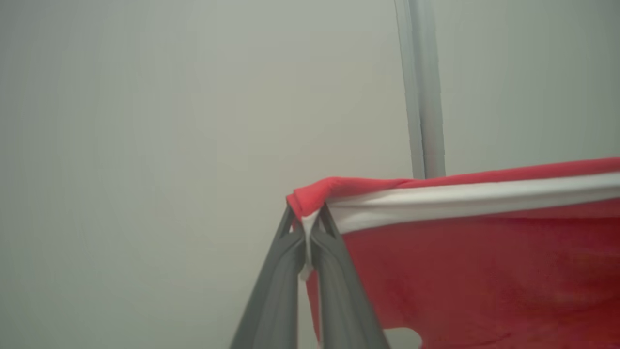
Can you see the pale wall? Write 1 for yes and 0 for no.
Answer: 1
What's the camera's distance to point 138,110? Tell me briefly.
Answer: Approximately 12.3 in.
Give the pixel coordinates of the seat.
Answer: I can't spot any seat.
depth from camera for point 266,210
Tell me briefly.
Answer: It's about 15.3 in away.
